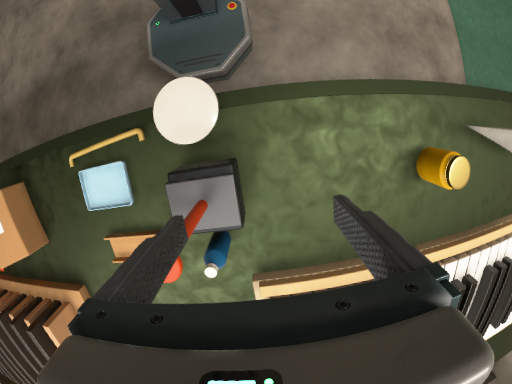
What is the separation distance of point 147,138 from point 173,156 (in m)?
0.092

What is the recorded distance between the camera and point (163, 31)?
103.4 cm

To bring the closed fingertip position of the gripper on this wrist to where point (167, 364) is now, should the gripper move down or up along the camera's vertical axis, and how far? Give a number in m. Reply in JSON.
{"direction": "down", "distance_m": 0.021}

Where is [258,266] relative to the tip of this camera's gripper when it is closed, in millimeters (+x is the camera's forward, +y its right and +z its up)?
(506, 5, -200)

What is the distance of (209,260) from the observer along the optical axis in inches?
21.40

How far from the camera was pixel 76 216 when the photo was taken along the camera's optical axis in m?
0.683

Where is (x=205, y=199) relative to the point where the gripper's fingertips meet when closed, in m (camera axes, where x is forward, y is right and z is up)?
(0.323, -0.112, 0.006)

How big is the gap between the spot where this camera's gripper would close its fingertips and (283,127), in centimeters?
44.8

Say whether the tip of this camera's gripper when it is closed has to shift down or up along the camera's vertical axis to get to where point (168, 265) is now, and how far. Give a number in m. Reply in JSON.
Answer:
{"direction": "down", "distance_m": 0.029}

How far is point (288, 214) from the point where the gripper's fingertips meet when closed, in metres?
0.472

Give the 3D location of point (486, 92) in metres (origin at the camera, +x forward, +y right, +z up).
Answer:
(0.537, 0.800, 0.345)

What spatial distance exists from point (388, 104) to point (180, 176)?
22.77 inches

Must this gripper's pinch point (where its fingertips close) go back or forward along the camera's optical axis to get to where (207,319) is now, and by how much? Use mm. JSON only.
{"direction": "back", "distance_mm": 140}

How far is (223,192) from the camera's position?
52.5cm

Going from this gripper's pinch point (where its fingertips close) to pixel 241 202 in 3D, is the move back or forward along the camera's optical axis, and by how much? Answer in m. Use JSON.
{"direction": "forward", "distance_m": 0.388}

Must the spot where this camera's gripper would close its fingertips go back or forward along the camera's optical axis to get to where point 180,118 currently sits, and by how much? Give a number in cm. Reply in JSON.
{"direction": "forward", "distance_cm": 36.4}

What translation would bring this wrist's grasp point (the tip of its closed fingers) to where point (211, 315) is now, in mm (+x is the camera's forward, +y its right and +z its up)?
(-138, -16, -16)

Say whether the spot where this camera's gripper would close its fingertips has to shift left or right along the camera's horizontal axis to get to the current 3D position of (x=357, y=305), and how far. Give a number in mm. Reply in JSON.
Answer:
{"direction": "right", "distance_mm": 28}

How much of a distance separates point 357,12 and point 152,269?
176.7cm

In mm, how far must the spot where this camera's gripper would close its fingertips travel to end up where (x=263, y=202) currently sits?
454
